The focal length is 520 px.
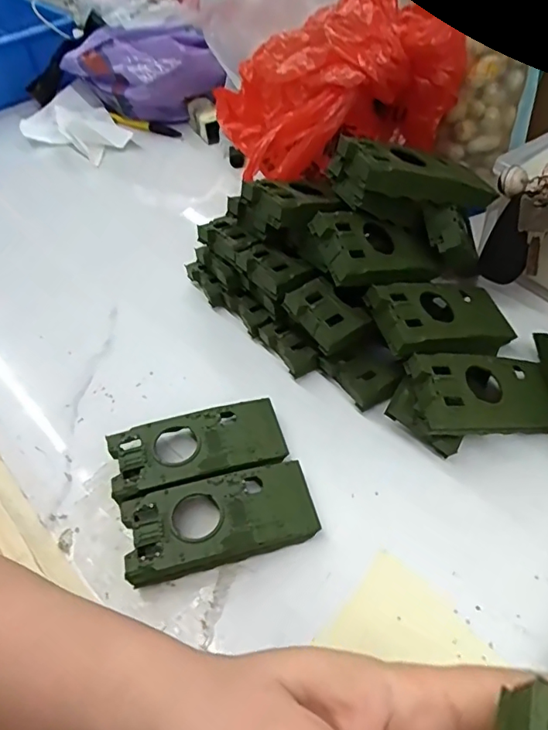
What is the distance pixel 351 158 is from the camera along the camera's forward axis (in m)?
0.326

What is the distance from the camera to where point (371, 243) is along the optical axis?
32.6 centimetres

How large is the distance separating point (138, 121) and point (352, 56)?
0.360 m

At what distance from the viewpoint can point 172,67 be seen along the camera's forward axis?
55.3 cm

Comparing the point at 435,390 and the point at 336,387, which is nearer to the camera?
the point at 435,390

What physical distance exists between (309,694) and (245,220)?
0.305 meters

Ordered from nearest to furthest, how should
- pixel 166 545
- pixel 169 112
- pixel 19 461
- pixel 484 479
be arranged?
pixel 166 545 → pixel 484 479 → pixel 19 461 → pixel 169 112

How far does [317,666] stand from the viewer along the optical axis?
152 mm

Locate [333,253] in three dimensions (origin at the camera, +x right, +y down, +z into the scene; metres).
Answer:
(0.037, -0.069, 0.321)

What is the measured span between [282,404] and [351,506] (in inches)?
3.11

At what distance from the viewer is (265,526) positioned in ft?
0.923

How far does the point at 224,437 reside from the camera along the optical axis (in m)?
0.320

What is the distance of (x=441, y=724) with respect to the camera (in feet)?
0.461

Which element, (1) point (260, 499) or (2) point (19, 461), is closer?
(1) point (260, 499)

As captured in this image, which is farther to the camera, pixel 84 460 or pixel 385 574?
pixel 84 460

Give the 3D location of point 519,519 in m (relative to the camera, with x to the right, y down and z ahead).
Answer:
(0.137, 0.086, 0.289)

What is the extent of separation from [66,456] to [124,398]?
0.055m

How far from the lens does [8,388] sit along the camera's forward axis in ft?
1.244

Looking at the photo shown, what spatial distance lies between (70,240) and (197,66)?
9.40 inches

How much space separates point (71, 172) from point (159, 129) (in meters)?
0.114

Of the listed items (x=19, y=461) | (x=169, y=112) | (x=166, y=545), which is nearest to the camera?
(x=166, y=545)

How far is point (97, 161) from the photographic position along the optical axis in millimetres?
582

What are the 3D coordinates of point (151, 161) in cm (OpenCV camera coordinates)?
(-14.7, -24.4, 61.9)
